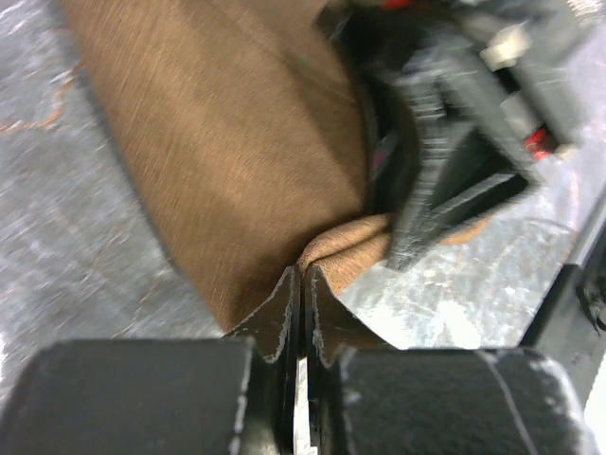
(1) Checking: how far is the spot at 126,227 from my camera right now?
(a) 1.7 inches
(b) 3.8 inches
(c) 5.7 inches
(d) 2.5 inches
Solution: (c) 5.7 inches
(2) Estimate depth: the spot at 139,30.
(a) 5.7 inches
(b) 3.0 inches
Solution: (a) 5.7 inches
(3) Estimate the distance between the camera and the spot at 49,215.
(a) 5.1 inches
(b) 12.0 inches
(c) 7.8 inches
(d) 3.4 inches
Solution: (a) 5.1 inches
(4) The spot at 249,22: more than 4 inches from the lens or not?
(a) No
(b) Yes
Solution: (b) Yes
(5) Estimate the distance between the camera and the spot at 133,245.
(a) 5.7 inches
(b) 3.2 inches
Solution: (a) 5.7 inches
(6) Estimate, in the real 3D scene, the distance from the spot at 133,245 to the spot at 126,227. Measure in inches.
Solution: 0.3 inches.
(7) distance from camera to the spot at 130,329?
(a) 5.6 inches
(b) 2.6 inches
(c) 12.2 inches
(d) 26.2 inches
Solution: (a) 5.6 inches
